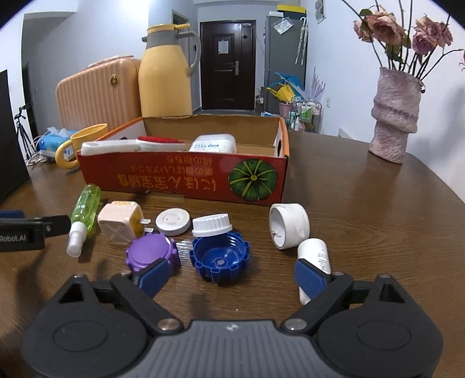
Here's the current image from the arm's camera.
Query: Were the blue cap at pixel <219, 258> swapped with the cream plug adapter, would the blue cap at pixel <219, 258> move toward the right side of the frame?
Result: no
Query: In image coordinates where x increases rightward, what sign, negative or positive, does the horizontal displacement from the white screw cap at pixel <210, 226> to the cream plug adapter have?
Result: negative
